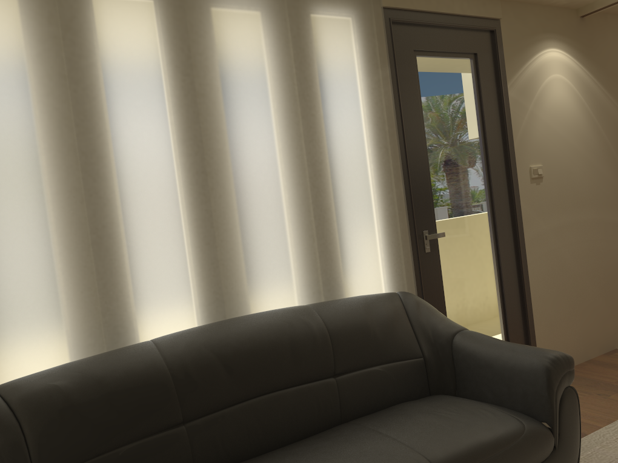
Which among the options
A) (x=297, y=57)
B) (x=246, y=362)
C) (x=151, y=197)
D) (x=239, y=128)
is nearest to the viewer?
(x=246, y=362)

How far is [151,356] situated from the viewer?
2.05 metres

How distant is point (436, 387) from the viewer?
8.52 ft

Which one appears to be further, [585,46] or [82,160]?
[585,46]

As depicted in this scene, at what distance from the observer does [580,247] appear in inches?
156

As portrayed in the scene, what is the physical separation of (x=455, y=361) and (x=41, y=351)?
182cm

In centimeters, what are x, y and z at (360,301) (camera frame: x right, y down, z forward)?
(25, 34, 259)

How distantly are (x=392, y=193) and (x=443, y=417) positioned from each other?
1.33 metres

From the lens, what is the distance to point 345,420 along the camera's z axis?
91.8 inches

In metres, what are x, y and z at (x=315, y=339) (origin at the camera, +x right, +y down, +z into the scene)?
(0.03, 0.47, 2.32)

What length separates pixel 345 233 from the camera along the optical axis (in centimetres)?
290

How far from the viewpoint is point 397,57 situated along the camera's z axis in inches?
125

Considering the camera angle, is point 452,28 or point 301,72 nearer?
point 301,72

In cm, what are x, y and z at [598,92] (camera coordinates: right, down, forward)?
(223, -107, 414)

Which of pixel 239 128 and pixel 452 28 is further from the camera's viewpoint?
pixel 452 28

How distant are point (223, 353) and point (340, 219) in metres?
1.06

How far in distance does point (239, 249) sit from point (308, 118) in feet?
2.57

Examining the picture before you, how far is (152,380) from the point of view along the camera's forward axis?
6.48ft

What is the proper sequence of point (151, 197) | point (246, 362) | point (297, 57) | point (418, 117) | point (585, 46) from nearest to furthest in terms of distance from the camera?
point (246, 362), point (151, 197), point (297, 57), point (418, 117), point (585, 46)

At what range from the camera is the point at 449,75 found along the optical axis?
3429 mm

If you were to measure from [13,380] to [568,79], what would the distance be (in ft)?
13.0

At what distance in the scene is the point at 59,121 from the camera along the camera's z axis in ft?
7.25

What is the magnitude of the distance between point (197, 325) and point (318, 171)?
1.00 metres
